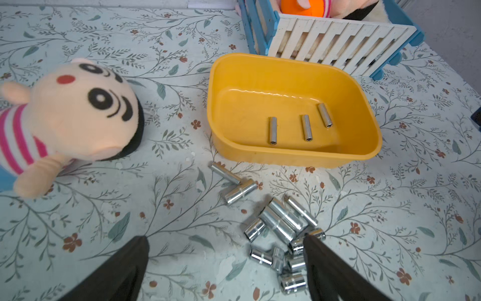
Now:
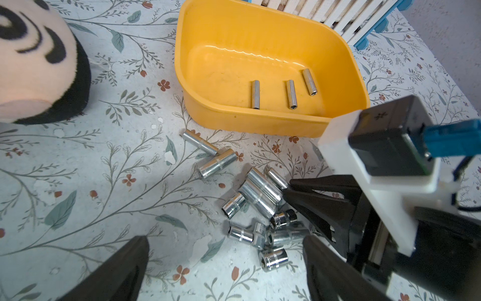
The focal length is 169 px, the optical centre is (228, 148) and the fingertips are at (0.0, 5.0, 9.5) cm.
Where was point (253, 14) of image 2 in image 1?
[270, 64]
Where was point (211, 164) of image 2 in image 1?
[235, 193]
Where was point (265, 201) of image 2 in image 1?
[283, 228]
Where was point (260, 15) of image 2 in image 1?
[276, 64]
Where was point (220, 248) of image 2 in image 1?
[242, 268]
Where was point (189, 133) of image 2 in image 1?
[216, 165]
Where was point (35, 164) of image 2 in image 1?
[102, 190]
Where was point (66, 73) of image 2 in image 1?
[132, 126]
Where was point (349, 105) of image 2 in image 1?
[362, 138]
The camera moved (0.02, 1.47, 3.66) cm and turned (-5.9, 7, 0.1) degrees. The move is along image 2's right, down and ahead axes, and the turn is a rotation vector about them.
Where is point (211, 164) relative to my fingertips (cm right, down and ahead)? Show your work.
In image 1: (235, 193)
Lens distortion: small, but non-square pixels can throw off triangulation
Depth by eye: about 19.2 cm
Right of the camera = (x - centre x) * depth / focal length = (211 - 228) * 19.2 / 169 = -1.9 cm
Down from the camera = (y - centre y) * depth / focal length = (164 - 148) * 19.2 / 169 = 1.8 cm
From the fingertips = (right, down, depth) - fingertips = (-1.9, 1.8, 19.2) - (0.0, 5.0, 9.5) = (-1.9, -3.2, 9.7) cm
Between the fingers? no
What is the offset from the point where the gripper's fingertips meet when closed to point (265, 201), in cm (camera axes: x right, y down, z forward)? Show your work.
In image 1: (283, 228)
Lens distortion: small
Corrected for the turn = (283, 228) rotated by (5.9, -7, -0.1) degrees = (259, 205)
Disparity in x = 259 - 265 = -6 px, too small to triangulate
Depth by eye: about 18.7 cm
Right of the camera: about 4.0 cm
Down from the camera: about 5.5 cm
From the fingertips = (right, down, depth) - fingertips = (4.0, 5.5, 18.7) - (0.0, 5.0, 9.5) = (4.0, 0.5, 9.2) cm
Between the fingers? no
